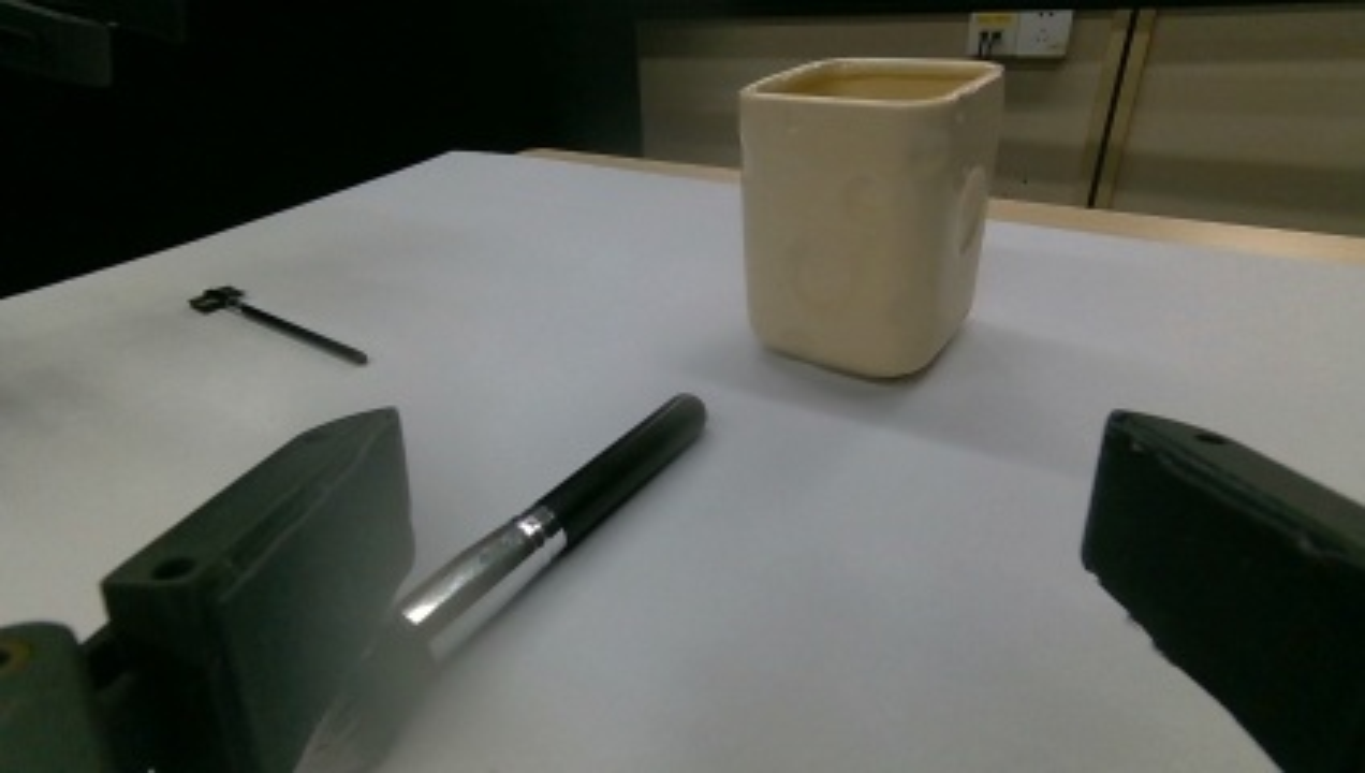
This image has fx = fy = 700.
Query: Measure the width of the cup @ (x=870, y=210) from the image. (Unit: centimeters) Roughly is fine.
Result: 9 cm
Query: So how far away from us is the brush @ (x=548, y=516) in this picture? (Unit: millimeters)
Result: 211 mm
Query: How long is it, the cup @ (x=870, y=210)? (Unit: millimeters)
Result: 134 mm
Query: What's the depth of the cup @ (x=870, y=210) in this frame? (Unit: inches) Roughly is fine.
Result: 9 in
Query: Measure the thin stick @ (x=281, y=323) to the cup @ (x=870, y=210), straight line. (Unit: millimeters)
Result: 309 mm
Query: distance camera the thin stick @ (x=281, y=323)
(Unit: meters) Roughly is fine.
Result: 0.37 m
